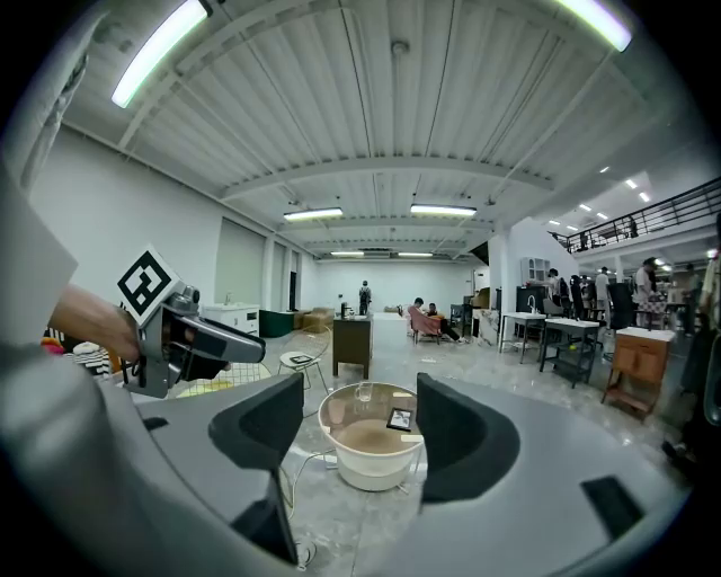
Distance of point (219,262) from the lens, in m?
2.74
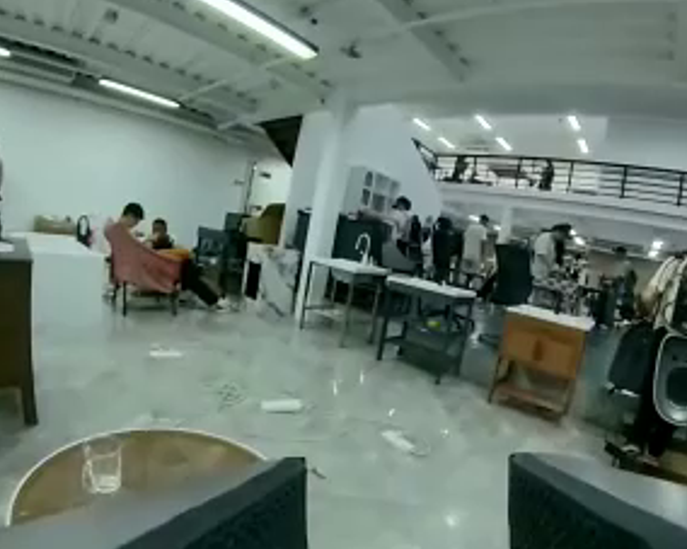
Distance of point (276,356) from the lens, in m?
2.94
